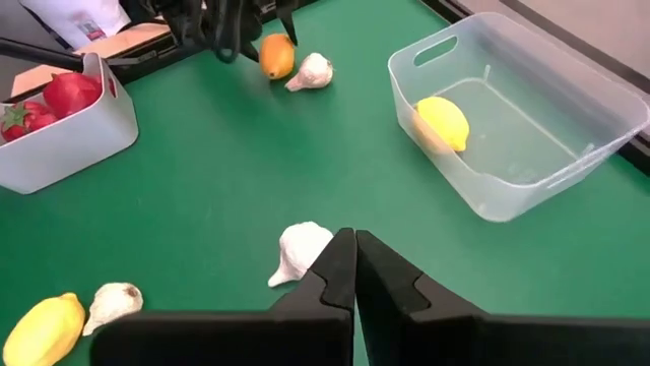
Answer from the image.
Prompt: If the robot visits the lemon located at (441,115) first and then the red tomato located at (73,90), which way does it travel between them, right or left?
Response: left

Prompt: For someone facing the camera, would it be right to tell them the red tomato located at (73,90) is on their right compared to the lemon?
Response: yes

